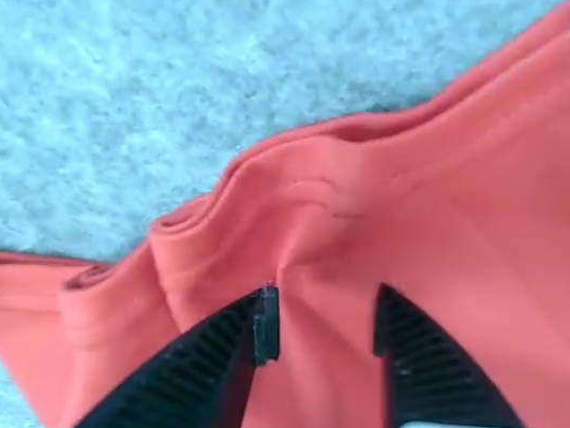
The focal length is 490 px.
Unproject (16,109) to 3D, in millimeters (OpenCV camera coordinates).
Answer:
(-67, -26, 123)

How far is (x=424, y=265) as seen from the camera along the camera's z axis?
12.7 cm

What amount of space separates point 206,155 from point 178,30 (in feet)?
0.10

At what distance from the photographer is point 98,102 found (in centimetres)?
11.9

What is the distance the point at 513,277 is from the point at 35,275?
13.5 cm

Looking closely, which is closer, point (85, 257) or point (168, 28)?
point (168, 28)

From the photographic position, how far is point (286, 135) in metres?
0.12

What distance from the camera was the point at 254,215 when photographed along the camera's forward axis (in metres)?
0.12

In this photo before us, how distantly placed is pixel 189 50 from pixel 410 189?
0.06 metres

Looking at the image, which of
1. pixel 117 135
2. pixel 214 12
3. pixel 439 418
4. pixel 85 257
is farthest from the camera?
pixel 85 257

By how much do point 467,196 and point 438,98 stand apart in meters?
0.03

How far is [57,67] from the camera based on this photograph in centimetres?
11.5

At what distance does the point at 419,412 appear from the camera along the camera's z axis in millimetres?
82

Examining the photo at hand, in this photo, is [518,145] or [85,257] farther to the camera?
[85,257]

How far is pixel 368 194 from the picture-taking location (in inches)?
4.56

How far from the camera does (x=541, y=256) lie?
0.393 ft

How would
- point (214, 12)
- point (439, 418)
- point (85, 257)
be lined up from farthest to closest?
point (85, 257), point (214, 12), point (439, 418)

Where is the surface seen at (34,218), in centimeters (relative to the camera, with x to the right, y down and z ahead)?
(-7.3, 0.1, 14.4)

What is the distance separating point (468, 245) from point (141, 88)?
3.47 inches

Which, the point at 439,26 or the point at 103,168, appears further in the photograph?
the point at 103,168

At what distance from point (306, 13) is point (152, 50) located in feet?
0.12

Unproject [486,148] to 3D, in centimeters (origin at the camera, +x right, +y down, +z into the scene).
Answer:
(4.5, -1.4, 10.7)

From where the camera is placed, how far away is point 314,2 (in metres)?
0.10
